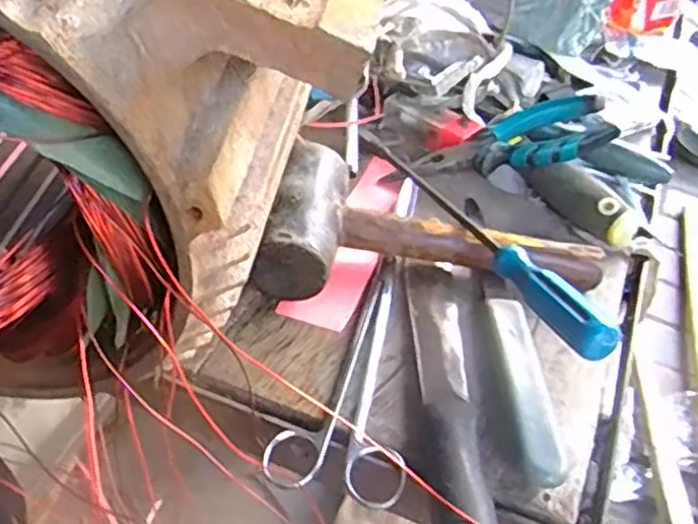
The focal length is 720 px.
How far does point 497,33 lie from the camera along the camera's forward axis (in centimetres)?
60.7

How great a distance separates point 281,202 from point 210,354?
0.319 ft

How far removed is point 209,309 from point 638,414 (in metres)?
1.262

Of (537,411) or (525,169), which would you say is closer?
(537,411)

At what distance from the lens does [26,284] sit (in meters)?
0.308

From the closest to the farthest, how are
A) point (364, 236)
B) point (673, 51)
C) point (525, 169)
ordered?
point (364, 236) < point (525, 169) < point (673, 51)

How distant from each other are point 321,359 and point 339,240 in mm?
77

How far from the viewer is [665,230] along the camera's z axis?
1.909 metres

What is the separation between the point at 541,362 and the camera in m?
0.420

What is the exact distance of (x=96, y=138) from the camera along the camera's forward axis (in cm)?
24.7

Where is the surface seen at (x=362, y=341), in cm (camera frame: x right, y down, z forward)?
(0.8, 4.6, 41.2)

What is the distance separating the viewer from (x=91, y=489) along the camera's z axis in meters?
0.942

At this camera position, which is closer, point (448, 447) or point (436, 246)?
point (448, 447)

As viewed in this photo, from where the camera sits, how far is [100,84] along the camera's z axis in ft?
0.730

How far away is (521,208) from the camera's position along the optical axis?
1.715ft

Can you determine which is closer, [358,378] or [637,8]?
[358,378]

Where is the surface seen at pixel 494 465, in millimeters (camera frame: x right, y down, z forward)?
(73, 102, 366)

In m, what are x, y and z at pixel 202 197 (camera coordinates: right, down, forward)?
(-0.051, -0.022, 0.248)

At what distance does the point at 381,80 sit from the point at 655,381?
3.950ft

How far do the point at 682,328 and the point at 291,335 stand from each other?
143.5 cm

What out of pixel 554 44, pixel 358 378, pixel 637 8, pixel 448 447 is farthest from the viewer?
pixel 637 8

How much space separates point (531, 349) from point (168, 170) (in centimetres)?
24.9

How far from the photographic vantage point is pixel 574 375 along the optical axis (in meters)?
0.410
